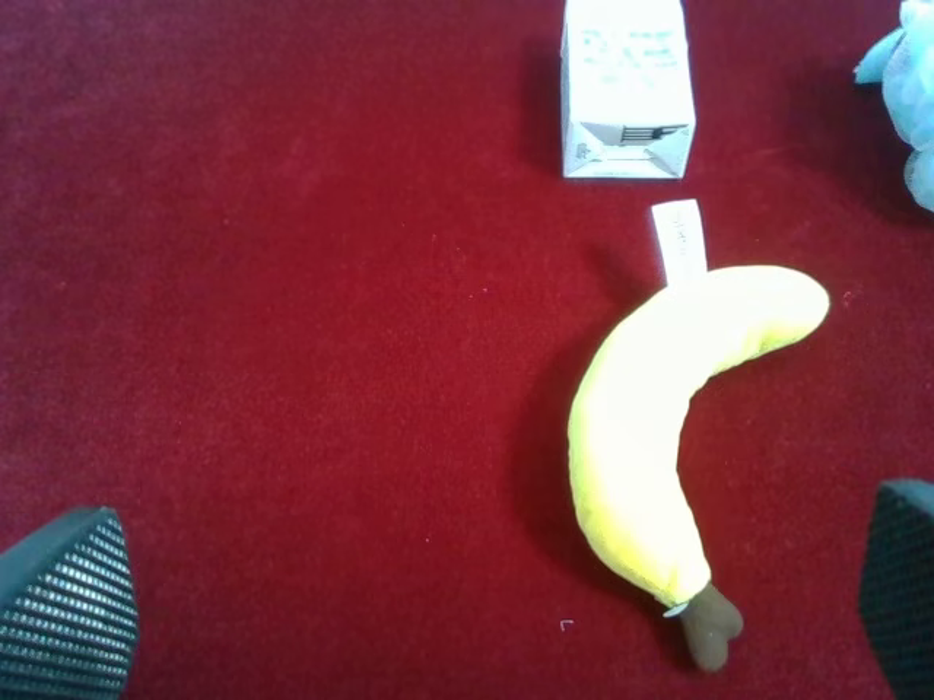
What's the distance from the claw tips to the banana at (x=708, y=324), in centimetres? It measures 28.4 cm.
